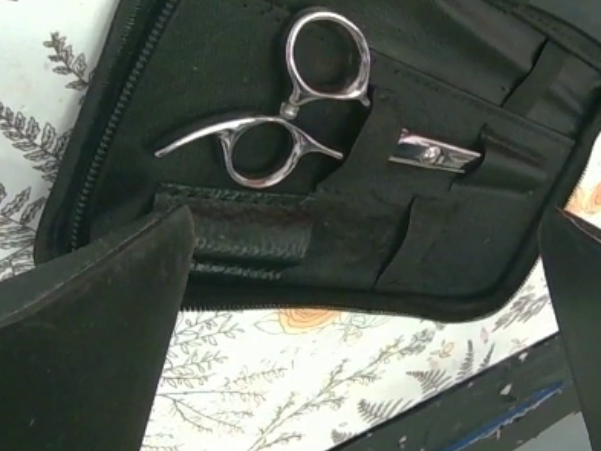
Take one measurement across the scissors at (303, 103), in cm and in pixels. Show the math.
Real span ≈ 5.5 cm
Edges: (230, 174), (367, 43)
Apparent span = √((367 − 230)² + (174 − 43)²) = 190 px
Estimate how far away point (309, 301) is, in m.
0.21
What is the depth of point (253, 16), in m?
0.16
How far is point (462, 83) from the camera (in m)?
0.22
